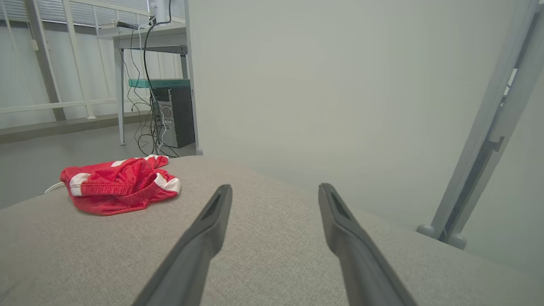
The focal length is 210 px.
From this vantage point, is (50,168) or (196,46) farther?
(50,168)

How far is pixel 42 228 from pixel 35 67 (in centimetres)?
243.6

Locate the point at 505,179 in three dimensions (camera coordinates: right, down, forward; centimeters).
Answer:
(51.8, 5.9, 45.3)

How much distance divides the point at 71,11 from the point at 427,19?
2645 millimetres

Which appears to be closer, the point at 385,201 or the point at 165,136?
the point at 385,201

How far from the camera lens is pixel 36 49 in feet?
5.777

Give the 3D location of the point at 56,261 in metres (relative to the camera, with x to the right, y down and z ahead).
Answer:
(-0.254, 0.127, 0.232)

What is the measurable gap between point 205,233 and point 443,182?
0.637 meters

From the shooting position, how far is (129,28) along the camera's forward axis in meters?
1.201

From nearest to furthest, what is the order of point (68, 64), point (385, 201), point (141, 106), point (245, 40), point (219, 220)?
point (219, 220), point (385, 201), point (245, 40), point (68, 64), point (141, 106)

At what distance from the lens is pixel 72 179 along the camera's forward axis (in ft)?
1.004

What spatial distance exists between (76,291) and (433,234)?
0.737 m

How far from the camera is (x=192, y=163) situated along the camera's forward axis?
544 millimetres

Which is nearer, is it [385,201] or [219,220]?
[219,220]

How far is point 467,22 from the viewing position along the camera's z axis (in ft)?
1.450

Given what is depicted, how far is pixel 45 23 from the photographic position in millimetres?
1772

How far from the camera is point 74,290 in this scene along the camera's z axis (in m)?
0.200

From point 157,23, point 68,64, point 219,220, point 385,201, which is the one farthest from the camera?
point 68,64

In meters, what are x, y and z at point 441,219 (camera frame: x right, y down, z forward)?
(0.449, 0.176, 0.545)

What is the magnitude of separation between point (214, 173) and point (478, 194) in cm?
62.7

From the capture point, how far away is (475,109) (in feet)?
1.514

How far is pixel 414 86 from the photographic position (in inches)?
20.45

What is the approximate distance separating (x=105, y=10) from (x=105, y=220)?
8.736 feet
